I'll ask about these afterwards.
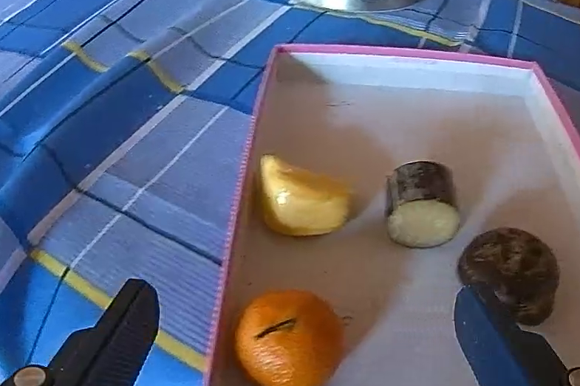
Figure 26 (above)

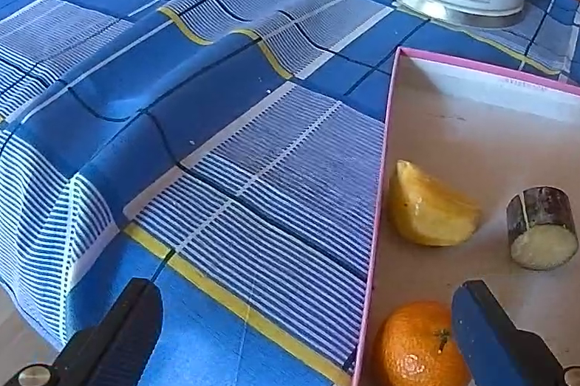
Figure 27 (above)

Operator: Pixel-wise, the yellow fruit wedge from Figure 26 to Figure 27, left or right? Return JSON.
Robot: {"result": "right"}
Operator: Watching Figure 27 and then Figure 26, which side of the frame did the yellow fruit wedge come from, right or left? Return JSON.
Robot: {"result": "right"}
